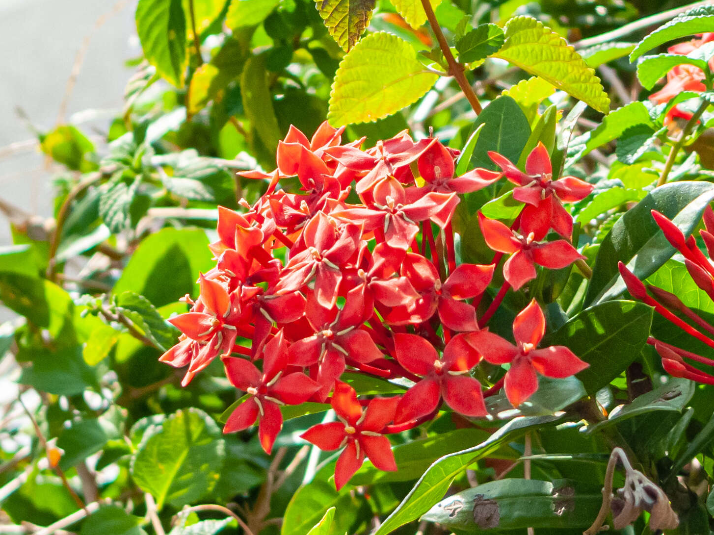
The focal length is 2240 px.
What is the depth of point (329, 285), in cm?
47.5
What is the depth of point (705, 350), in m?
0.53
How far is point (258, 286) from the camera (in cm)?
50.0
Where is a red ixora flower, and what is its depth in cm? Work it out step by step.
Location: (367, 289)
Endpoints: (185, 378), (586, 182)
Span in pixels = √((586 - 185)² + (378 - 182)²) = 446 px
Physical span ≈ 9.7 cm
Depth = focal length · physical span / span in pixels = 2240 · 9.7 / 446 = 48.7 cm
